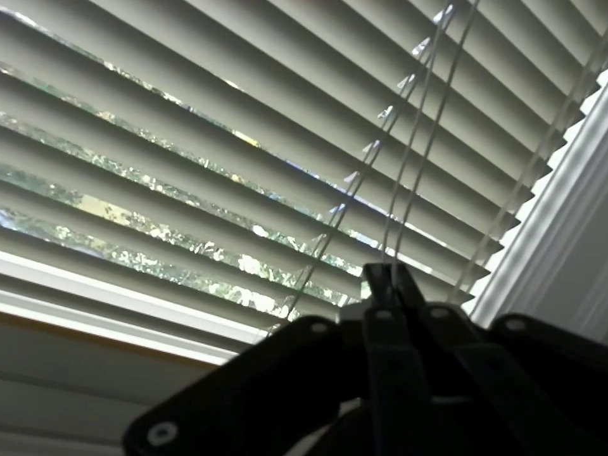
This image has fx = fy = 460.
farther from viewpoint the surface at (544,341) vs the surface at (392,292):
surface at (392,292)
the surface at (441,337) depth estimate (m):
0.115
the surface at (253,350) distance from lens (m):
0.111
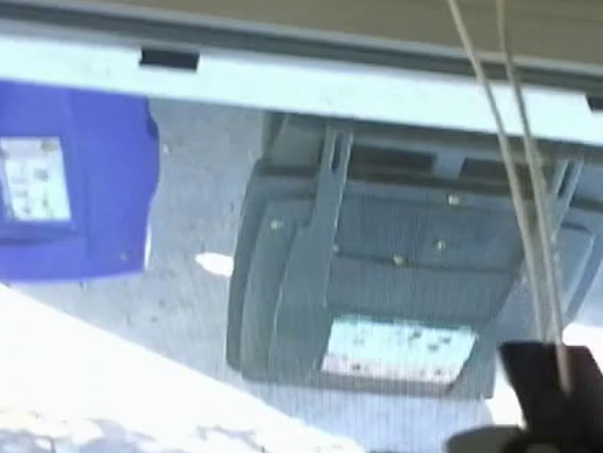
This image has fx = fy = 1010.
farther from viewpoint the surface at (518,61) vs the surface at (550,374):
surface at (518,61)
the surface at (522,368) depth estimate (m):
0.153
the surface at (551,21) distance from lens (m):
0.550
